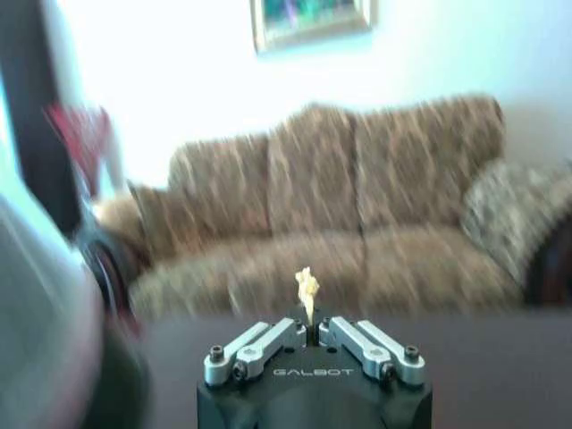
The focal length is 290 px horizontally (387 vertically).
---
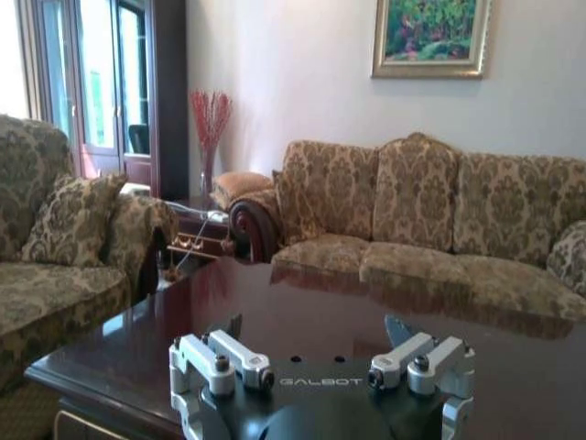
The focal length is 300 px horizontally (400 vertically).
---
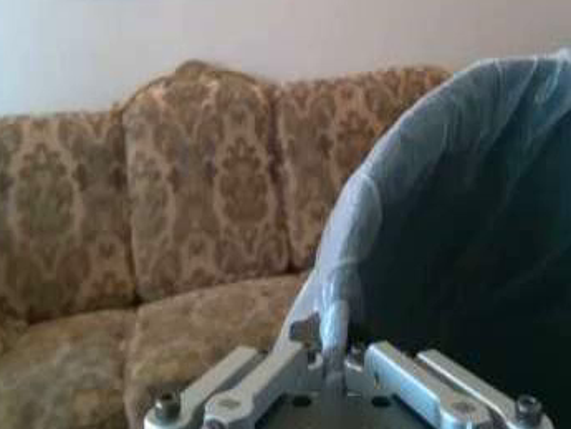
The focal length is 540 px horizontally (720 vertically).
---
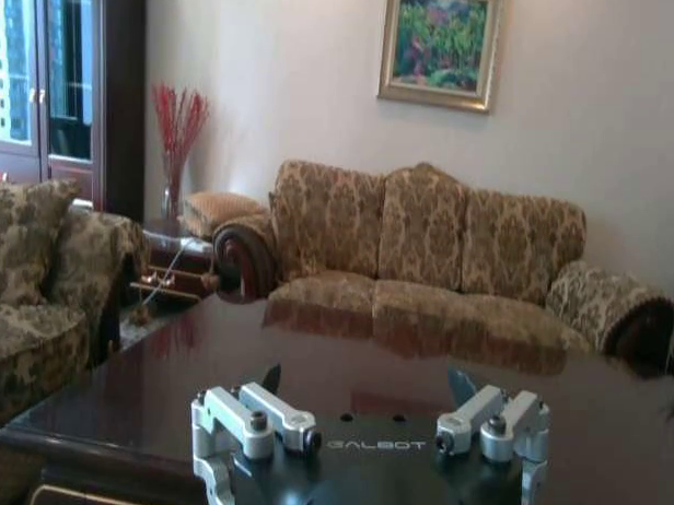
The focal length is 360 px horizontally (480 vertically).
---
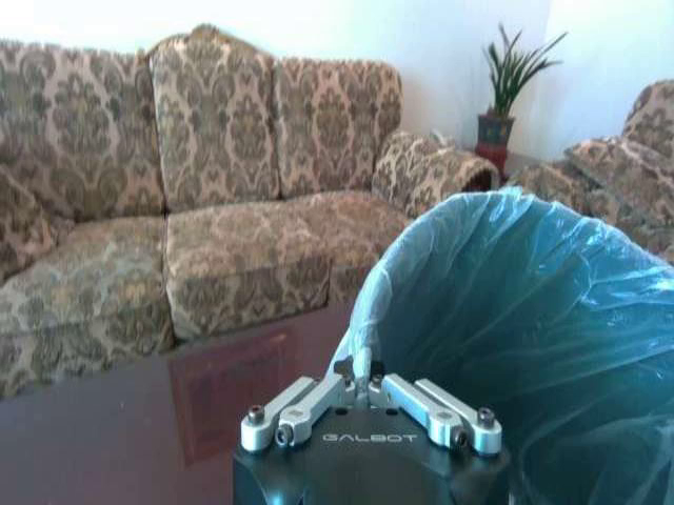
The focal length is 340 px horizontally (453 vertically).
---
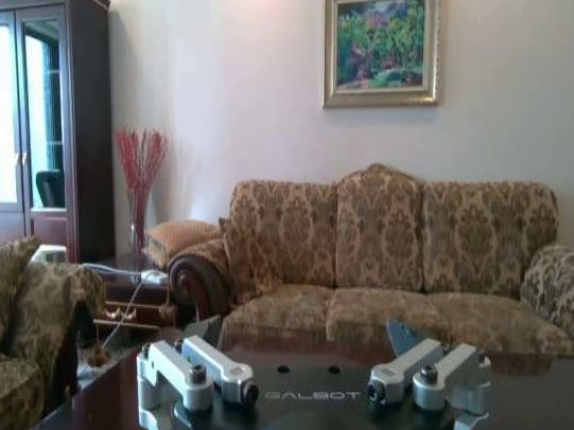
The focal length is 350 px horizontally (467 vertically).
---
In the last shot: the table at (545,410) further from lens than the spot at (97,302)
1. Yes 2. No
2. No
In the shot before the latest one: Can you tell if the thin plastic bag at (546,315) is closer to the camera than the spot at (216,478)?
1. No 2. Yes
2. Yes
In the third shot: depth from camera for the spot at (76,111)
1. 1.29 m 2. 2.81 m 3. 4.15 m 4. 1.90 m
4. 1.90 m
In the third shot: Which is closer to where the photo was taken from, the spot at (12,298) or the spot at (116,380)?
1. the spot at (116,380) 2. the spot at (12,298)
1. the spot at (116,380)
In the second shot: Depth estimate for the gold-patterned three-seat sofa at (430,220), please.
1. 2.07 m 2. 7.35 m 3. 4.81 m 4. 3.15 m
1. 2.07 m
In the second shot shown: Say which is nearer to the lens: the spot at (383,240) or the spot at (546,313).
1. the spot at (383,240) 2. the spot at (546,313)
2. the spot at (546,313)
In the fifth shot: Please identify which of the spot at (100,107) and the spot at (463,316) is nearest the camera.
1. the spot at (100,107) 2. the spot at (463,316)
2. the spot at (463,316)
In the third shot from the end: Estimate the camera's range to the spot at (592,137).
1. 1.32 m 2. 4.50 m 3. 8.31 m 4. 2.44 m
4. 2.44 m
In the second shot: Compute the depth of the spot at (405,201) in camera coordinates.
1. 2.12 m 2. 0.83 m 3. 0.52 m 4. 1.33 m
1. 2.12 m
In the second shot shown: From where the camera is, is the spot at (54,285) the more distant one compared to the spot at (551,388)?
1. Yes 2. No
1. Yes
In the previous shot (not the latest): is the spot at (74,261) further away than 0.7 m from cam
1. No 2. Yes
2. Yes
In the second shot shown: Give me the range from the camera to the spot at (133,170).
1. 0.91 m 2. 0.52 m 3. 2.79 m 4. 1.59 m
3. 2.79 m
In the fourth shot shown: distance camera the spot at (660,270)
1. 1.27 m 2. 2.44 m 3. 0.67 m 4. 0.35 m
2. 2.44 m
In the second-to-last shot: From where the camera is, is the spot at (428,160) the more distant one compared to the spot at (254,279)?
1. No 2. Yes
2. Yes
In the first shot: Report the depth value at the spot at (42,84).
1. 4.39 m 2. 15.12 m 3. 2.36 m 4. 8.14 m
3. 2.36 m
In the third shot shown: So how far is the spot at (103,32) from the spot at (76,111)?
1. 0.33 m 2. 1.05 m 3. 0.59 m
1. 0.33 m
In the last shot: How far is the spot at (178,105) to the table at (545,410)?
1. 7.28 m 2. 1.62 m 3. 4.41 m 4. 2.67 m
4. 2.67 m
